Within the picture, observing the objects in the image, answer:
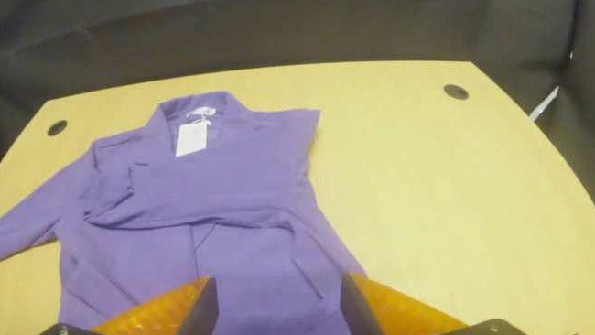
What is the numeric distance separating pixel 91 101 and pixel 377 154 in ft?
2.099

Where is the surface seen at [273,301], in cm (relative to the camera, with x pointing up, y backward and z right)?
(-14.8, -25.7, -2.1)

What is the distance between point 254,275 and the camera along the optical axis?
0.279m

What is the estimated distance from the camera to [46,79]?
52.5 cm

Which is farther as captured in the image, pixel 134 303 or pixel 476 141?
pixel 476 141

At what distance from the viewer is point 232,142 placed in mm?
402

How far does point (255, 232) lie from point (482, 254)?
271mm

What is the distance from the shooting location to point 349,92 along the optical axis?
1.729 ft

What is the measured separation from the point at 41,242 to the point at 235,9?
574 millimetres

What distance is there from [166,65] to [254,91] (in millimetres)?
234

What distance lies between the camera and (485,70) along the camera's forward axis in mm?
635

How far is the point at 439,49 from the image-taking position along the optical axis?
59.9cm

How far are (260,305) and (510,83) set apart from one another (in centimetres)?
87.0

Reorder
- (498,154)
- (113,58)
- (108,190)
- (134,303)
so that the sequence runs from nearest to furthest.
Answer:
(134,303), (108,190), (498,154), (113,58)

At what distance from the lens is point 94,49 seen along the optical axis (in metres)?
0.506

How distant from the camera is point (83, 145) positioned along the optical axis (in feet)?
1.455

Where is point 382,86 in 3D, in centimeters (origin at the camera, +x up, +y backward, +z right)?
(17.8, -54.3, 17.0)

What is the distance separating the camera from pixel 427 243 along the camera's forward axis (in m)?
0.304

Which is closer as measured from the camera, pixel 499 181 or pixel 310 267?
pixel 310 267

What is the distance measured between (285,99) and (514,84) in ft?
2.253

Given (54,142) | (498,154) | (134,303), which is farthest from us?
(54,142)

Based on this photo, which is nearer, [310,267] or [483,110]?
[310,267]

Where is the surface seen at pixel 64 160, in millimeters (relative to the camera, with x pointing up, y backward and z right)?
(6, -415, -425)
